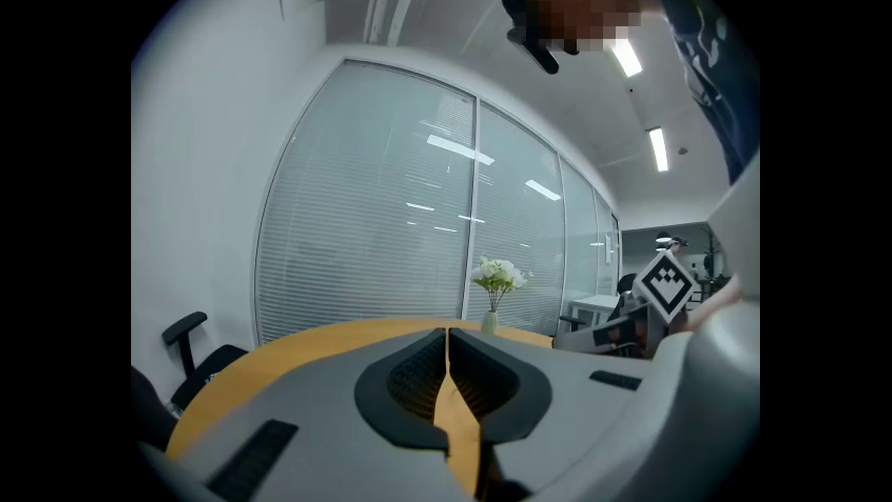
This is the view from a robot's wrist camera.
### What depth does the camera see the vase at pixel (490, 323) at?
47.1 cm

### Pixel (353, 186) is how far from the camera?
67.0 cm

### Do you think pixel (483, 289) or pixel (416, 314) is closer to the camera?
pixel (416, 314)

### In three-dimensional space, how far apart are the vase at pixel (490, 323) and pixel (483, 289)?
45.7 cm

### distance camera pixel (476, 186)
92.5 cm

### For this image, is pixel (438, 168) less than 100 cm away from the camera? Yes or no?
yes

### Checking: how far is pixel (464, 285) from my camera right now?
87.8 cm

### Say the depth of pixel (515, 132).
113.2 cm

